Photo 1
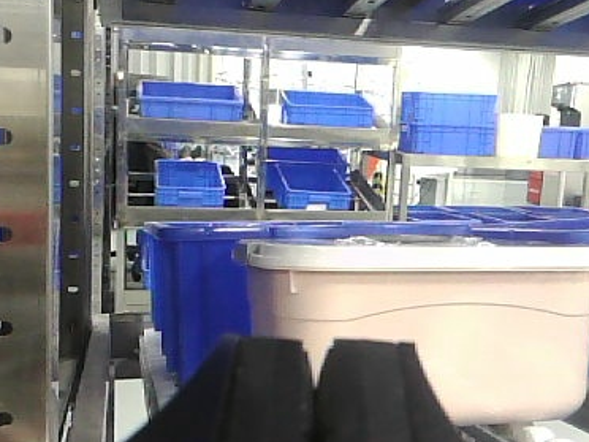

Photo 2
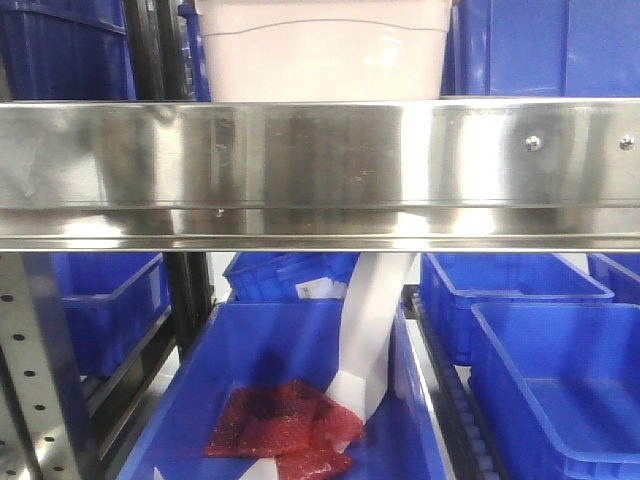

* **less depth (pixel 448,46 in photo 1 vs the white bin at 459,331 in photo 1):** white bin at 459,331 in photo 1
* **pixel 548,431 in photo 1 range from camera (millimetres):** 644
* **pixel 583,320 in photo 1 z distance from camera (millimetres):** 664
